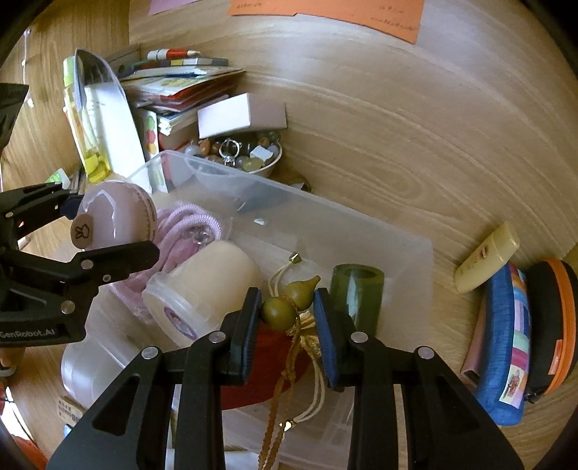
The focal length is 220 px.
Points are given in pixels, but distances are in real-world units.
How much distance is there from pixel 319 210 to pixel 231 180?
0.08m

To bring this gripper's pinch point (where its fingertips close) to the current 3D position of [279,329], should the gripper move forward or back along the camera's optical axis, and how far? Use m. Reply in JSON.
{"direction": "back", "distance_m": 0.022}

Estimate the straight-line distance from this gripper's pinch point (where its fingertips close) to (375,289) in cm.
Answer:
6.5

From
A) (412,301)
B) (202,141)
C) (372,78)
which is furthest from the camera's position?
(202,141)

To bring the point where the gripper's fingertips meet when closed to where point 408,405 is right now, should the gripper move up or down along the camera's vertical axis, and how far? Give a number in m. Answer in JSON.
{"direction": "down", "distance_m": 0.020}

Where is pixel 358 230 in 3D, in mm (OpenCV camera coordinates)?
(55, -7, 161)

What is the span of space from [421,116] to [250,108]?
0.16 metres

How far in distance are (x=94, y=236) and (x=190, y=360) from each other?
0.302 ft

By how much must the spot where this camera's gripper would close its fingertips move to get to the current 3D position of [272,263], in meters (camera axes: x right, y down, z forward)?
(-0.013, -0.015, 0.078)

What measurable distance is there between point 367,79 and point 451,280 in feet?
0.81

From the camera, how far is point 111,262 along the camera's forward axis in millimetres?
89

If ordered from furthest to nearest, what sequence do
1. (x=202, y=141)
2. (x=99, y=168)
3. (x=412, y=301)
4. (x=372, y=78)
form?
(x=99, y=168) > (x=202, y=141) > (x=372, y=78) > (x=412, y=301)

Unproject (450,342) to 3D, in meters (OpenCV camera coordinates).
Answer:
(0.173, 0.107, 0.169)

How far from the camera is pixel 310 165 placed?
0.860ft

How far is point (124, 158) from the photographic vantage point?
0.23m

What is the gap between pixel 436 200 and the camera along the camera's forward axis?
0.21 m

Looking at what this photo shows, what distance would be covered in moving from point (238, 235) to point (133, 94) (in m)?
0.20

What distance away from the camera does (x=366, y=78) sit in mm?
162

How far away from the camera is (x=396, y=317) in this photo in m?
0.14

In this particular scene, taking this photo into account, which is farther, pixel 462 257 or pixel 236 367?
pixel 462 257

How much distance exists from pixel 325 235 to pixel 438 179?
0.14 metres

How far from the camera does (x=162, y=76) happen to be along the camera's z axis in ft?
0.56

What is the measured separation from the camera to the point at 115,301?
15.9 cm

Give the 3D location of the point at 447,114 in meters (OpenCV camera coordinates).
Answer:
(0.152, -0.118, 0.143)

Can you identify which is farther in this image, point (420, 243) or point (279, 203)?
point (279, 203)

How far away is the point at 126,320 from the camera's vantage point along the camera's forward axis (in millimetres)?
152

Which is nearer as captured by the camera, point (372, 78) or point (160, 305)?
point (160, 305)
